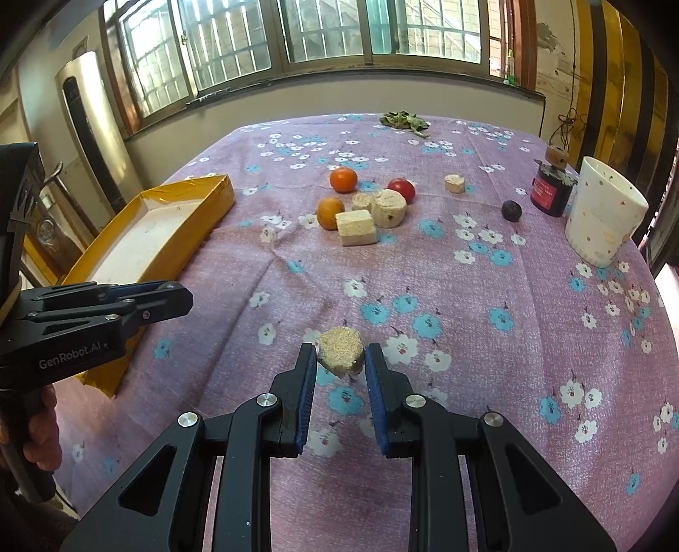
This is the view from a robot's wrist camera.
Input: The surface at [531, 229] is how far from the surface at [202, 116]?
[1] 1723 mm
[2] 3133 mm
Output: 1
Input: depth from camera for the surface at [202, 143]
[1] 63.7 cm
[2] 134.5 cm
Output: 2
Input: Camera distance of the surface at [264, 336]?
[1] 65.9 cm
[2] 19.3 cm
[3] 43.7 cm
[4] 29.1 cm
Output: 2
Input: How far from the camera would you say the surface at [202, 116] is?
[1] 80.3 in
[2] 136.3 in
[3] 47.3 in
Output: 3
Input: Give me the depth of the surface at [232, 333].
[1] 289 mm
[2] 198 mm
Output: 2
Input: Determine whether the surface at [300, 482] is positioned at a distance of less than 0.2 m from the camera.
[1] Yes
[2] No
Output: 1
